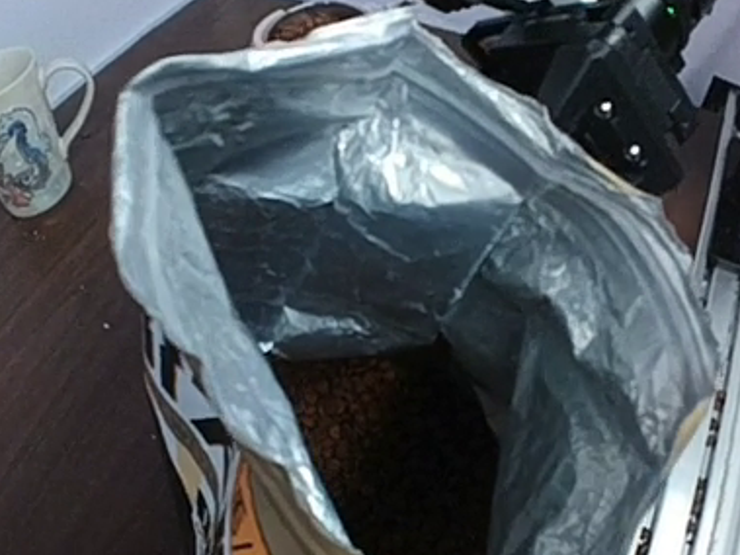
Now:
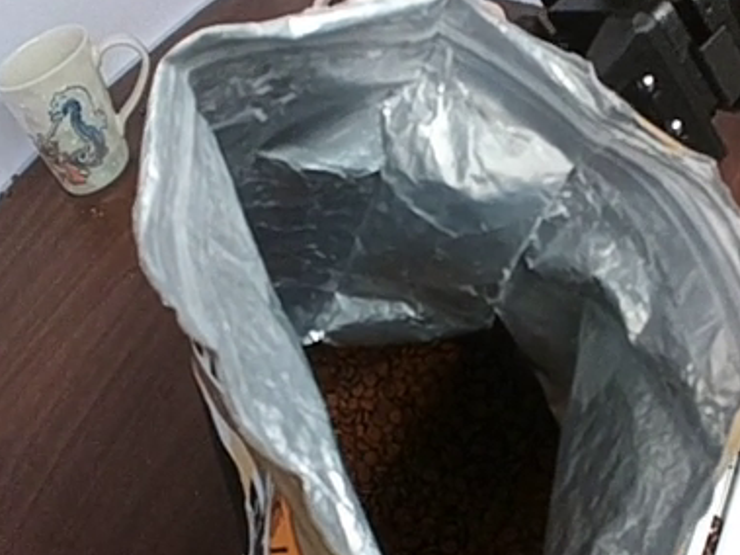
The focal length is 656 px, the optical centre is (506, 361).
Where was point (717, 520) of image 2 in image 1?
[646, 532]
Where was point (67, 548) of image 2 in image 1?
out of view
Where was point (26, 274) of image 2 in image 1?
out of view
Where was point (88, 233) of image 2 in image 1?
[31, 256]
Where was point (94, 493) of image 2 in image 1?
[38, 512]
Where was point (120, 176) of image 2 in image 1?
[62, 200]
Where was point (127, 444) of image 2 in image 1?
[70, 464]
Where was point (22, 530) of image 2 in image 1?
out of view
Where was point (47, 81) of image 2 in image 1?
out of view
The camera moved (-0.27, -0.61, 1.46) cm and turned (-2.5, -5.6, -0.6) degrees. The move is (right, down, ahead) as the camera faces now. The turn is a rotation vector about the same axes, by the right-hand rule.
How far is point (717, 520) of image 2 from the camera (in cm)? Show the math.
In image 1: (646, 532)
Lens distortion: too large to triangulate
Estimated depth ≈ 39.7 cm
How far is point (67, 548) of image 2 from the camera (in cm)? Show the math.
In image 1: out of view, so can't triangulate
Estimated depth ≈ 35.9 cm
